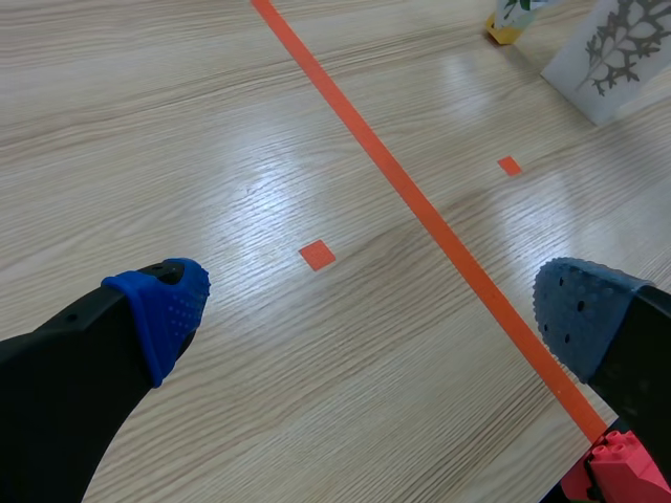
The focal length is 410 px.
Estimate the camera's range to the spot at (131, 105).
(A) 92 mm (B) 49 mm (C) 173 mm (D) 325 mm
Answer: D
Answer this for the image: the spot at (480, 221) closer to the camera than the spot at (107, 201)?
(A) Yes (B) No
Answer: B
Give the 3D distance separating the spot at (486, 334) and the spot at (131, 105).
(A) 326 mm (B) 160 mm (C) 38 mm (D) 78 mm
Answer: A
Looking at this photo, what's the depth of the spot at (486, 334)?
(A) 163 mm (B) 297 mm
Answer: B
